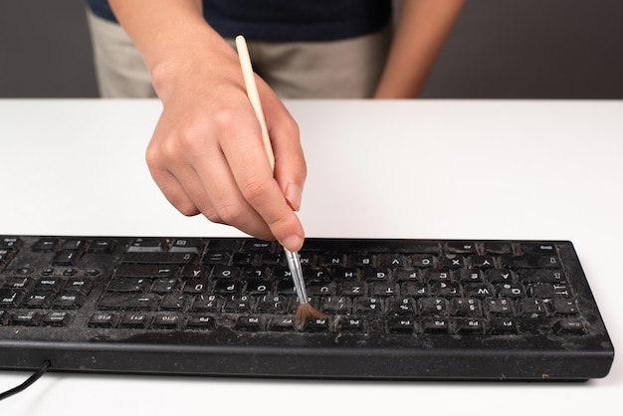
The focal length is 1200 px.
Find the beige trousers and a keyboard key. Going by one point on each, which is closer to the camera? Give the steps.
Beige trousers: at (266, 58), depth ≈ 134.9 cm
Keyboard key: at (159, 258), depth ≈ 81.0 cm
Comparison: 81.0 < 134.9
Closer to the camera: keyboard key
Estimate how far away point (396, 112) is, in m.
1.072
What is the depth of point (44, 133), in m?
1.056
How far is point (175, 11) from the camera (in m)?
0.935
